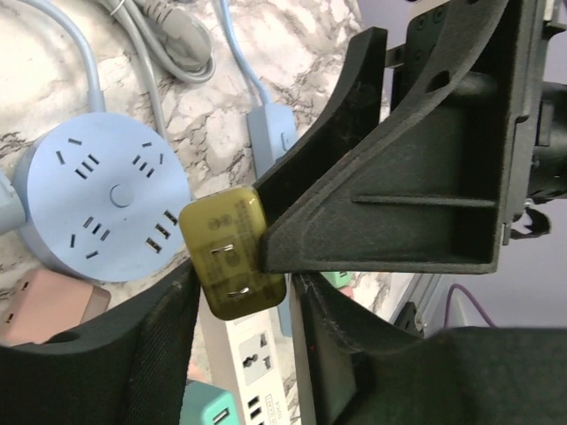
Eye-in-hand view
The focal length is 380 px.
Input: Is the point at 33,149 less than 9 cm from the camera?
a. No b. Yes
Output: a
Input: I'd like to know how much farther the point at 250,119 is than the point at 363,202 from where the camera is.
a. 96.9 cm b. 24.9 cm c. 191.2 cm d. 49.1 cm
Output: b
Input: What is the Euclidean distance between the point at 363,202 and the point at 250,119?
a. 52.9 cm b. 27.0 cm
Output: b
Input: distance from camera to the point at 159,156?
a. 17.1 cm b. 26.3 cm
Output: b
